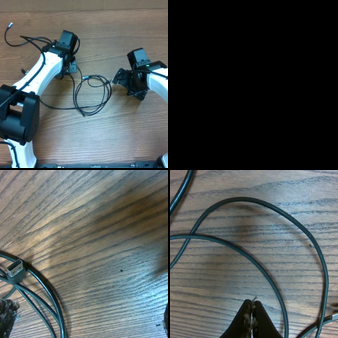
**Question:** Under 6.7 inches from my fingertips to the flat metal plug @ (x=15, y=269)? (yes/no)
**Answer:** yes

